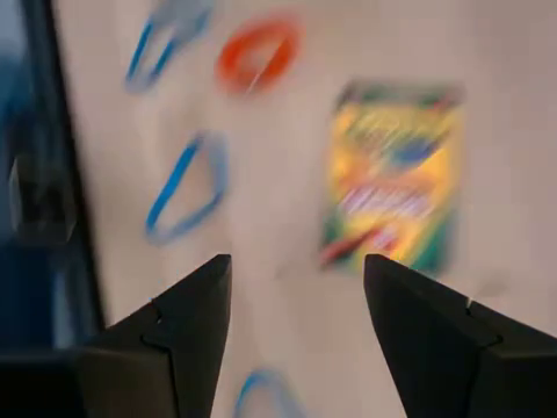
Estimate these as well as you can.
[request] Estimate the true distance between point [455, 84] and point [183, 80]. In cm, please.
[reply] Roughly 18.3 centimeters.
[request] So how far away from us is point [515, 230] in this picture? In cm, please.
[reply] It's 23.1 centimeters away.
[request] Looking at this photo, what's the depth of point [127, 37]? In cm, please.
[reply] 27.5 centimeters.
